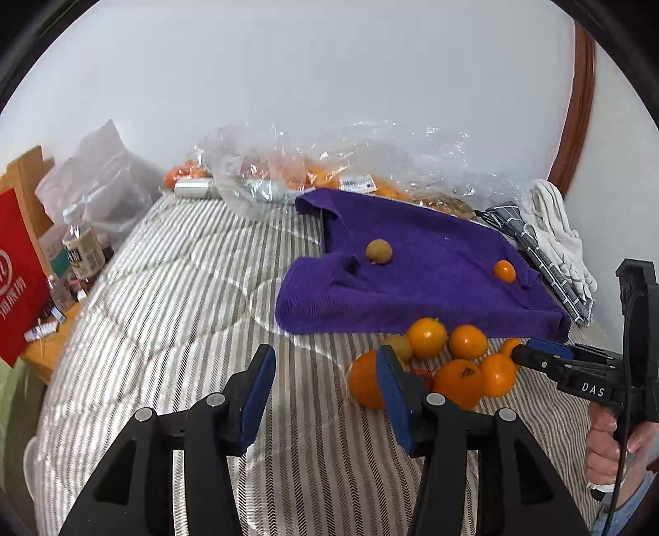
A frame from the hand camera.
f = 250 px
### From point column 423, row 193, how far is point column 385, row 446 (metres)? Number only.
0.406

### Find which of point column 514, row 427 and point column 423, row 193 lies farther from the camera.
point column 423, row 193

### is point column 410, row 414 more distant from the lens than point column 457, row 374
no

